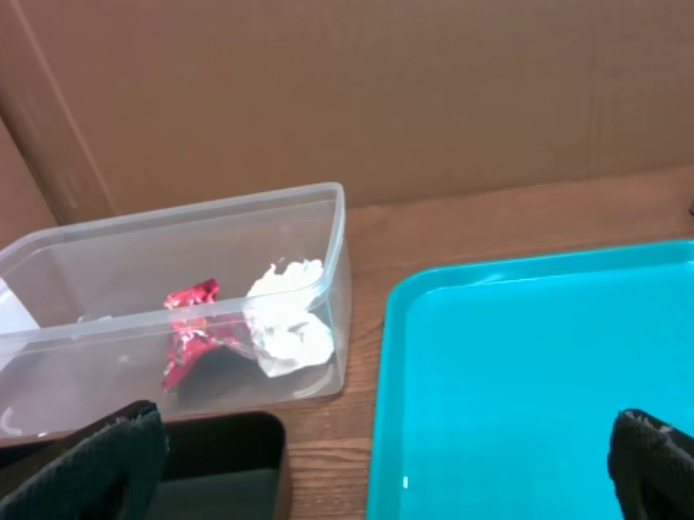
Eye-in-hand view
Seen from the camera, the spot at pixel [78, 107] lies at a depth of 655 mm.
Comparing the spot at pixel [398, 353] and the spot at pixel [323, 28], the more distant object is the spot at pixel [323, 28].
distance from the flat teal tray near [576, 347] to the spot at pixel [323, 28] is roughly 440 mm
Along the camera's viewing axis, the flat teal tray near [576, 347] is 320 mm out.
Between the spot at pixel [26, 207] and the spot at pixel [78, 107], the distance is 175 mm.
